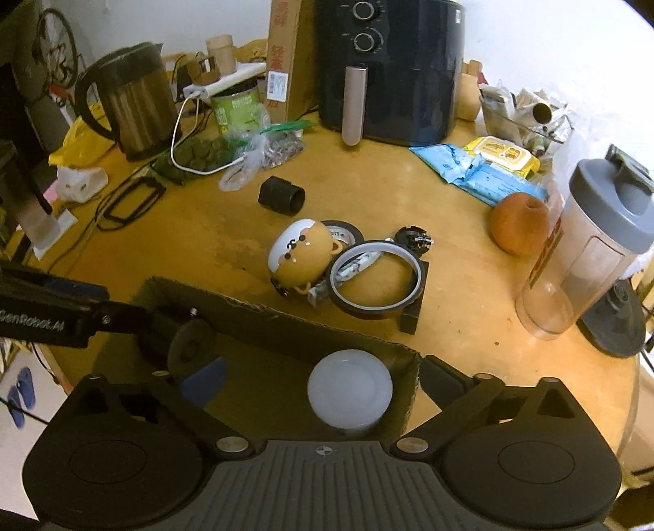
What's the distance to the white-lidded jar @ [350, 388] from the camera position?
It's roughly 188 mm from the lens.

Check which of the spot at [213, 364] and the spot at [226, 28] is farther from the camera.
The spot at [226, 28], it's more distant.

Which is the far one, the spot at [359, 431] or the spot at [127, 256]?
The spot at [127, 256] lies farther out.

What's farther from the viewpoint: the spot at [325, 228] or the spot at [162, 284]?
It's the spot at [325, 228].

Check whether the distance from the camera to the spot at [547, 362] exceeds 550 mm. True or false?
false

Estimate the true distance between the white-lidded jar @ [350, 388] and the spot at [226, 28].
About 1216 mm apart.

